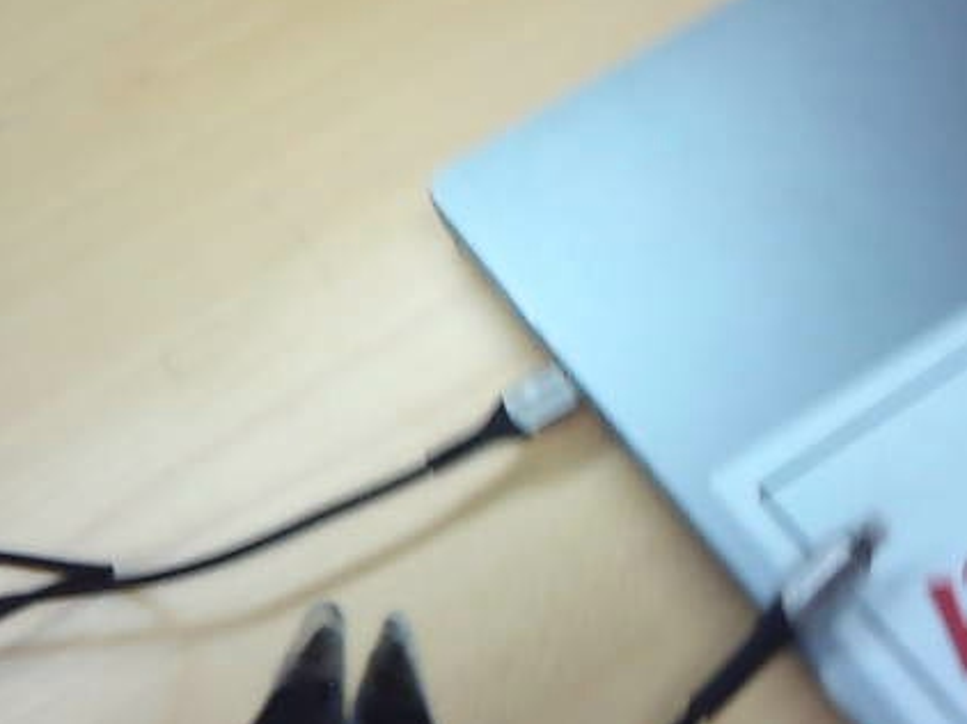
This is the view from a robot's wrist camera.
Compute the depth of the laptop in camera coordinates. Answer in mm. The depth is 270 millimeters.
Compute the lateral displacement of the laptop from the center of the fingertips. Answer in mm. Maybe 122 millimeters right.
